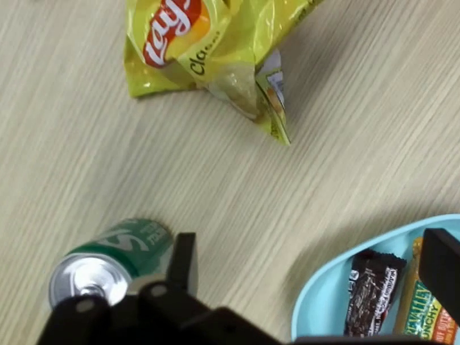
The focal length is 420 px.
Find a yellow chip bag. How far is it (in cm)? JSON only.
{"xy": [200, 41], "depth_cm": 25.2}
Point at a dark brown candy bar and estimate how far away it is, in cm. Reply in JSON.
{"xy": [377, 268], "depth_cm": 29.8}
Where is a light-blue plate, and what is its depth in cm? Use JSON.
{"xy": [321, 305], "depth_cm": 33.6}
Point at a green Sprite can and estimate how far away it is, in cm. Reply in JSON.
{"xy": [106, 268], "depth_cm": 23.9}
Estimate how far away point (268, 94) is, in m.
0.27
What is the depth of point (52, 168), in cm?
34.3
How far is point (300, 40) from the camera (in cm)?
31.4
